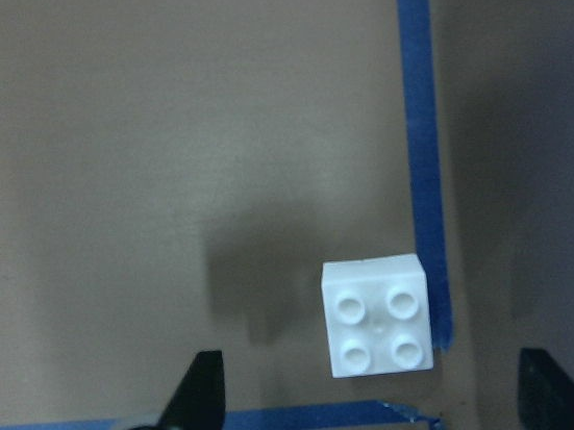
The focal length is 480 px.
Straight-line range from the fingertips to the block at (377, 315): 0.02 meters.
